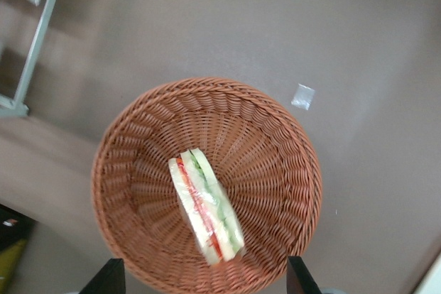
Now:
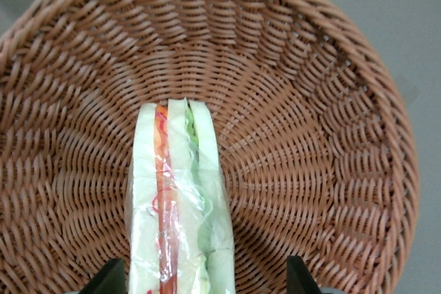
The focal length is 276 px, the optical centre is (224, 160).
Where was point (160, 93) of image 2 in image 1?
[173, 148]
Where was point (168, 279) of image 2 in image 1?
[212, 234]
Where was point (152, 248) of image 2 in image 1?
[201, 226]
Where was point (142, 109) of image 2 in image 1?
[169, 163]
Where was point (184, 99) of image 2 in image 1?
[187, 150]
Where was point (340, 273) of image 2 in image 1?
[297, 206]
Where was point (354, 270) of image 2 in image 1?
[302, 203]
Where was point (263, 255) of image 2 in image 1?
[258, 210]
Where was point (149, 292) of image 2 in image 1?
[207, 241]
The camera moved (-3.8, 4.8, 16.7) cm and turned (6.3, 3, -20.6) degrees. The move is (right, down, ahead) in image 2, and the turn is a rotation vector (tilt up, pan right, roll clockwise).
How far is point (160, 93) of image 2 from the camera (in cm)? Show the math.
Match in image 1: (173, 148)
Lens distortion: small
Corrected for the turn = (173, 148) rotated by (-6.3, -3, 20.6) degrees = (160, 158)
Disparity in y = 158 - 93 = 65 px
Pixels from centre = 158 - 160 = -2 px
Depth = (focal length * move down - pixels from centre * move ahead) / disparity = (276 * 4.8 - (-2) * 16.7) / 65 = (1324.8 - (-33.4)) / 65 = 1358.2 / 65 = 20.9 cm
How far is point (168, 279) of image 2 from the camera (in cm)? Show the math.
Match in image 1: (212, 234)
Lens distortion: small
Corrected for the turn = (212, 234) rotated by (-6.3, -3, 20.6) degrees = (165, 255)
Disparity in y = 255 - 279 = -24 px
Pixels from centre = 255 - 160 = 95 px
Depth = (focal length * move down - pixels from centre * move ahead) / disparity = (276 * 4.8 - 95 * 16.7) / (-24) = (1324.8 - 1586.5) / (-24) = -261.7 / (-24) = 10.9 cm
